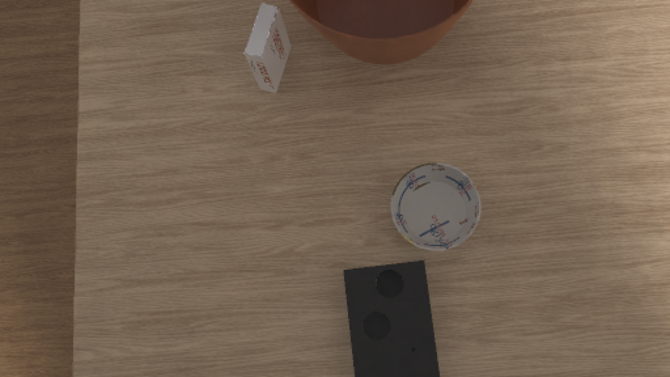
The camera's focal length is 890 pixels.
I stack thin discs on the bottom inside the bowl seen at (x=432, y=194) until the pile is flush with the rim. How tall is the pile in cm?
~2.6 cm
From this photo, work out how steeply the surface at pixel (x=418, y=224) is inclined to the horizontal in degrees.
~1°
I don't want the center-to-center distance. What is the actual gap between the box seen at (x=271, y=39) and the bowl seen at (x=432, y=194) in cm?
~18.0 cm
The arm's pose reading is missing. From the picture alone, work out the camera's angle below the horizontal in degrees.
~75°
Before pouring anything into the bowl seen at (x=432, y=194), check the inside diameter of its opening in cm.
~9.1 cm
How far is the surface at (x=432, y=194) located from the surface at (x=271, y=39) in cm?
~24.0 cm
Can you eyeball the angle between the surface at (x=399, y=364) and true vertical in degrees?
~90°
